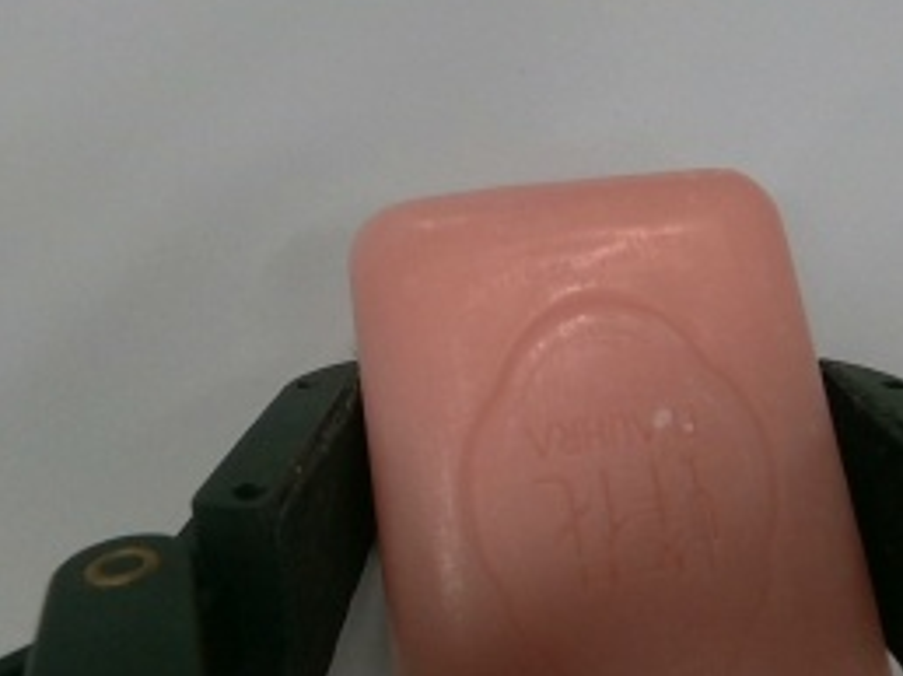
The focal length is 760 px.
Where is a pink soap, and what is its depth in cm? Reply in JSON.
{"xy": [638, 639], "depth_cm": 7.0}
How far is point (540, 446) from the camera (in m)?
0.07
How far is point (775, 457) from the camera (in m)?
0.07
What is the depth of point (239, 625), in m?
0.07
